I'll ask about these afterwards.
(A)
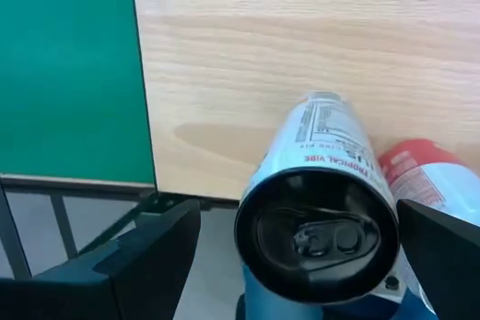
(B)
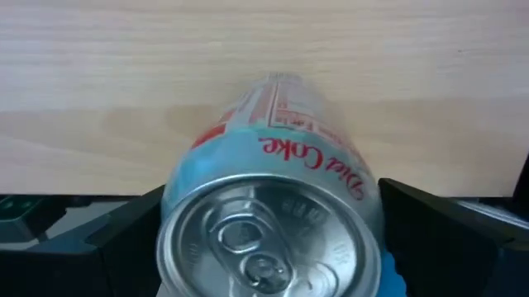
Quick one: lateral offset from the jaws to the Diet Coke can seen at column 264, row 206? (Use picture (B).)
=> left: 1.0 centimeters
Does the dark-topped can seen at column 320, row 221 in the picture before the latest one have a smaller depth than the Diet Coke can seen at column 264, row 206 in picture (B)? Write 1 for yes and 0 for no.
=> 0
